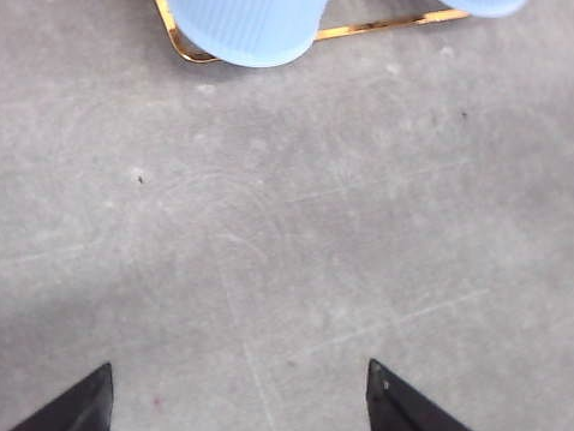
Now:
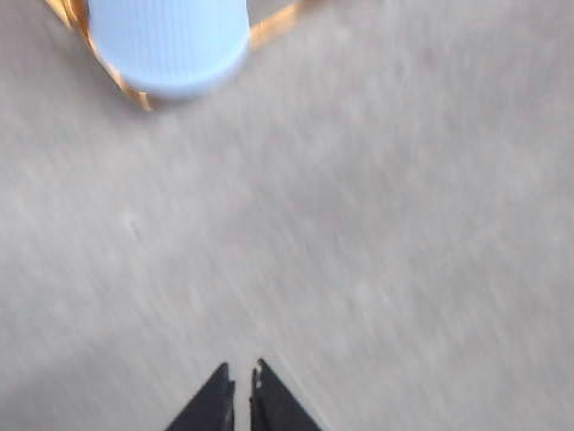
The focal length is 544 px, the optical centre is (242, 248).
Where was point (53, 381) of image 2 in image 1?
[14, 305]
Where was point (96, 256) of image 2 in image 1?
[95, 196]
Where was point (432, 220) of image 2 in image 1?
[424, 270]
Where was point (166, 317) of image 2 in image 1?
[146, 279]
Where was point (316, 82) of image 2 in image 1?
[355, 104]
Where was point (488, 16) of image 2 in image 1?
[525, 100]
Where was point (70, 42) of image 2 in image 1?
out of view
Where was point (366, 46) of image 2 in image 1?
[410, 88]
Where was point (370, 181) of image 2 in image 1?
[377, 215]
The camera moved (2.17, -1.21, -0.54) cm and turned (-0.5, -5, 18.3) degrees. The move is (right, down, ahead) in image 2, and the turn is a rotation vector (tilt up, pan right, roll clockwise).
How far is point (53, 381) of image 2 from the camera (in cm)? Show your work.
In image 1: (14, 305)
Lens distortion: small
Without the rotation = (14, 305) rotated by (0.5, 5, -18.3) degrees = (95, 358)
Parallax in x = 95 - 53 = 42 px
Pixels from centre = 95 - 242 = -147 px
Depth = (focal length * move right - pixels from centre * move ahead) / parallax = (544 * 2.17 - (-147) * (-0.54)) / 42 = (1180.48 - 79.38) / 42 = 1101.1 / 42 = 26.2 cm
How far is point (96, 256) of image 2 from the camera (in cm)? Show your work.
In image 1: (95, 196)
Lens distortion: small
Without the rotation = (95, 196) rotated by (0.5, 5, -18.3) degrees = (135, 233)
Parallax in x = 135 - 96 = 39 px
Pixels from centre = 135 - 242 = -107 px
Depth = (focal length * move right - pixels from centre * move ahead) / parallax = (544 * 2.17 - (-107) * (-0.54)) / 39 = (1180.48 - 57.78) / 39 = 1122.7 / 39 = 28.8 cm
